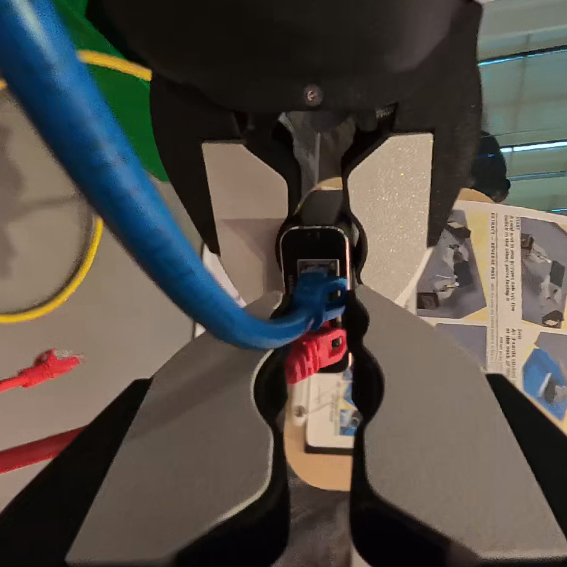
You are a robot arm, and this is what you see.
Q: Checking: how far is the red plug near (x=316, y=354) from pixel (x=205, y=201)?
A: 0.064 meters
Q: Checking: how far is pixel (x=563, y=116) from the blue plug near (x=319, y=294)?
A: 5.731 meters
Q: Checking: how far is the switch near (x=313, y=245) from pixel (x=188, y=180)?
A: 0.045 meters
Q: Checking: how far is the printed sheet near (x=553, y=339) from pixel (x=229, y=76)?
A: 0.557 meters
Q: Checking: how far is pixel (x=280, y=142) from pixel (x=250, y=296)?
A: 0.056 meters
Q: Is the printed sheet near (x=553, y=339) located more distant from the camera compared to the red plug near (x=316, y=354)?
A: Yes
